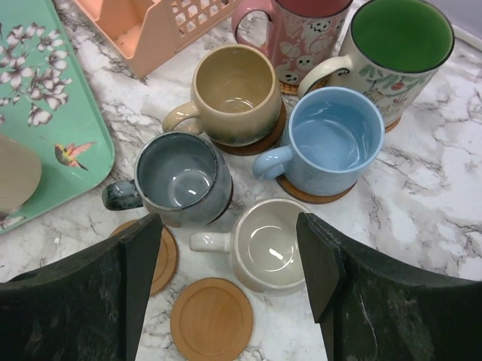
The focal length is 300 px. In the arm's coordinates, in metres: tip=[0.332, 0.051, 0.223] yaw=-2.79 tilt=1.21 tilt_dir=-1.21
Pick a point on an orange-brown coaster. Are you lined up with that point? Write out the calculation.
Orange-brown coaster: pixel (212, 315)
Where the gripper would land, going straight down: (234, 245)
Gap right in the image ≈ -0.026 m
Gap up in the image ≈ -0.066 m
Image right, in the arm's axes = (cos(yaw), sin(yaw)) = (cos(-2.79), sin(-2.79)) = (-0.939, -0.344)
Image up, in the arm's axes = (-sin(yaw), cos(yaw)) = (0.344, -0.939)
Move = gap right × image right + gap up × image up = -0.026 × (-0.939, -0.344) + (-0.066) × (0.344, -0.939) = (0.002, 0.071) m
Target = tip + move = (0.332, 0.051) + (0.002, 0.071) = (0.334, 0.122) m
Distance to move = √(0.002² + 0.071²) = 0.071 m
Lined up (within 0.02 m)? 0.071 ≥ 0.02, so no
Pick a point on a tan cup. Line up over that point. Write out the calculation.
Tan cup: pixel (235, 104)
Where the gripper would land, going straight down: (234, 245)
Gap right in the image ≈ -0.001 m
Gap up in the image ≈ 0.184 m
Image right, in the arm's axes = (cos(yaw), sin(yaw)) = (cos(-2.79), sin(-2.79)) = (-0.939, -0.344)
Image up, in the arm's axes = (-sin(yaw), cos(yaw)) = (0.344, -0.939)
Move = gap right × image right + gap up × image up = -0.001 × (-0.939, -0.344) + 0.184 × (0.344, -0.939) = (0.064, -0.172) m
Target = tip + move = (0.332, 0.051) + (0.064, -0.172) = (0.396, -0.121) m
Distance to move = √(0.064² + (-0.172)²) = 0.184 m
Lined up before moving (within 0.02 m)? 0.184 ≥ 0.02, so no
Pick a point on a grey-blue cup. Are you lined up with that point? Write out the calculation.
Grey-blue cup: pixel (181, 182)
Where the gripper would land, going straight down: (234, 245)
Gap right in the image ≈ -0.065 m
Gap up in the image ≈ 0.084 m
Image right, in the arm's axes = (cos(yaw), sin(yaw)) = (cos(-2.79), sin(-2.79)) = (-0.939, -0.344)
Image up, in the arm's axes = (-sin(yaw), cos(yaw)) = (0.344, -0.939)
Move = gap right × image right + gap up × image up = -0.065 × (-0.939, -0.344) + 0.084 × (0.344, -0.939) = (0.090, -0.057) m
Target = tip + move = (0.332, 0.051) + (0.090, -0.057) = (0.422, -0.006) m
Distance to move = √(0.090² + (-0.057)²) = 0.107 m
Lined up (within 0.02 m)? 0.107 ≥ 0.02, so no
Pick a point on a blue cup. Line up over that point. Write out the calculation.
Blue cup: pixel (332, 138)
Where the gripper would land, going straight down: (234, 245)
Gap right in the image ≈ 0.119 m
Gap up in the image ≈ 0.134 m
Image right, in the arm's axes = (cos(yaw), sin(yaw)) = (cos(-2.79), sin(-2.79)) = (-0.939, -0.344)
Image up, in the arm's axes = (-sin(yaw), cos(yaw)) = (0.344, -0.939)
Move = gap right × image right + gap up × image up = 0.119 × (-0.939, -0.344) + 0.134 × (0.344, -0.939) = (-0.066, -0.167) m
Target = tip + move = (0.332, 0.051) + (-0.066, -0.167) = (0.266, -0.116) m
Distance to move = √((-0.066)² + (-0.167)²) = 0.180 m
Lined up before moving (within 0.02 m)? 0.180 ≥ 0.02, so no
